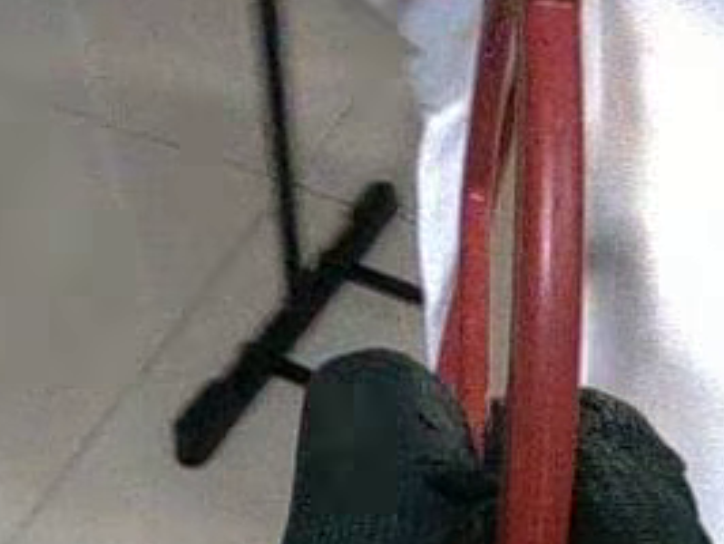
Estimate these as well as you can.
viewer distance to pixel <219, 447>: 996 mm
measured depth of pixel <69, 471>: 980 mm
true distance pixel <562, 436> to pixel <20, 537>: 946 mm
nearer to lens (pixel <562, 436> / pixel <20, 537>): pixel <562, 436>
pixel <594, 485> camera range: 68 mm
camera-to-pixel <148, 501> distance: 958 mm
